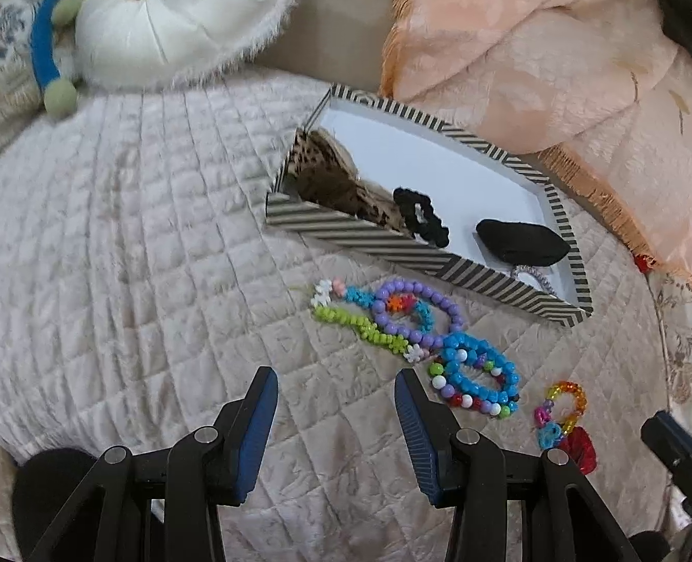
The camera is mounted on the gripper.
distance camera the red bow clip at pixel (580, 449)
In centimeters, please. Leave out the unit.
18.3
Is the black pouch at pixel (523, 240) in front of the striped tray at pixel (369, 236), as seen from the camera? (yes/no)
no
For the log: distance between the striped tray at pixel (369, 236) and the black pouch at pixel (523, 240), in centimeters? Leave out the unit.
16.4
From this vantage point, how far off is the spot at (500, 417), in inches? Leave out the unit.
8.0
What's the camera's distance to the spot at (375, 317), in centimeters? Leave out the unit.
22.1
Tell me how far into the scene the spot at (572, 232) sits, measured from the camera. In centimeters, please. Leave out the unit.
31.6
